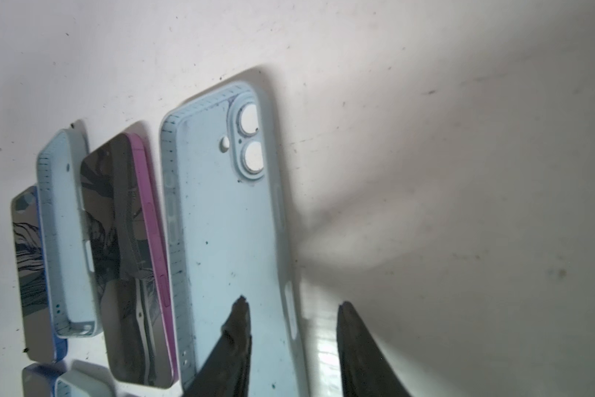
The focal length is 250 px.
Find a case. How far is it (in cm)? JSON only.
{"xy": [226, 233], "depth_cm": 13.0}
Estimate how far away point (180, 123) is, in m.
0.147
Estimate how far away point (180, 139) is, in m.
0.147
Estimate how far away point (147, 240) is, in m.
0.150
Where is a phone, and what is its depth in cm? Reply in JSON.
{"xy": [45, 348], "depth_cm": 21.7}
